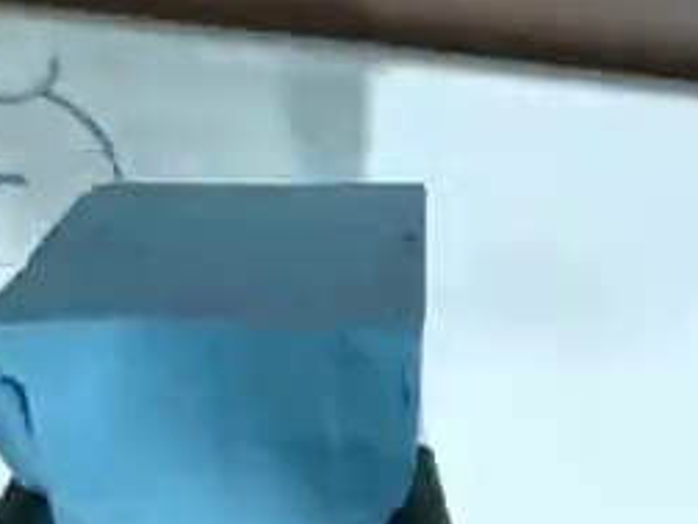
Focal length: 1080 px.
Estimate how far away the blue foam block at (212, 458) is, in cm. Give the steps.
Actual size ≈ 4.9 cm
Endpoints: (6, 458), (414, 458)
Apparent size = 414 - 6 = 408 px
Depth = focal length * actual size / apparent size = 1080 * 4.9 / 408 = 13.0 cm
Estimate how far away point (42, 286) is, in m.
0.131
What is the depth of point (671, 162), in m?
0.195
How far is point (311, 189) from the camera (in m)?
0.160
